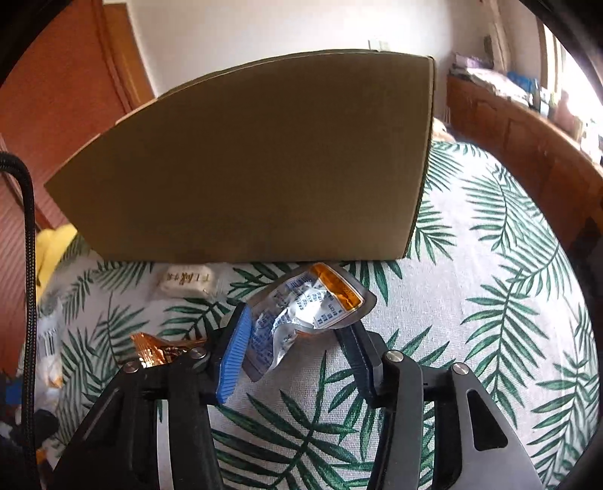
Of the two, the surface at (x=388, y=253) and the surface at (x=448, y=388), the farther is the surface at (x=388, y=253).
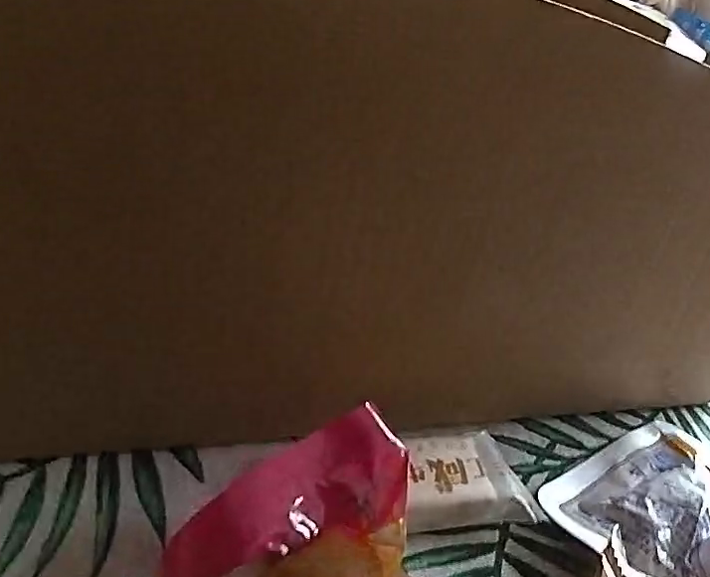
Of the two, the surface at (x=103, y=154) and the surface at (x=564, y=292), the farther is the surface at (x=564, y=292).
